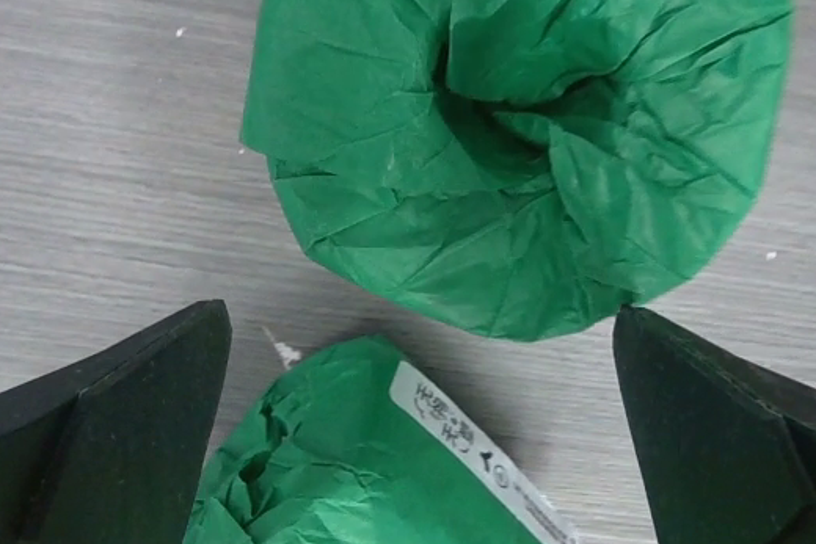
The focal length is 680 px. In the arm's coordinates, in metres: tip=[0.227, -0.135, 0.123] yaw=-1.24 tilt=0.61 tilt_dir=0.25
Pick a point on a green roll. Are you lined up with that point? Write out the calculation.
Green roll: at (526, 30)
Where the gripper would land, going straight down: (417, 319)
Gap right in the image ≈ 0.021 m
Gap up in the image ≈ 0.061 m
Image right, in the arm's axes = (cos(yaw), sin(yaw)) = (cos(-1.24), sin(-1.24)) = (0.325, -0.946)
Image up, in the arm's axes = (-sin(yaw), cos(yaw)) = (0.946, 0.325)
Move = gap right × image right + gap up × image up = 0.021 × (0.325, -0.946) + 0.061 × (0.946, 0.325) = (0.065, 0.000) m
New position = tip + move = (0.227, -0.135) + (0.065, 0.000) = (0.292, -0.135) m
Length of the move = √(0.065² + 0.000²) = 0.065 m
Lined up (within 0.02 m)? 0.065 ≥ 0.02, so no
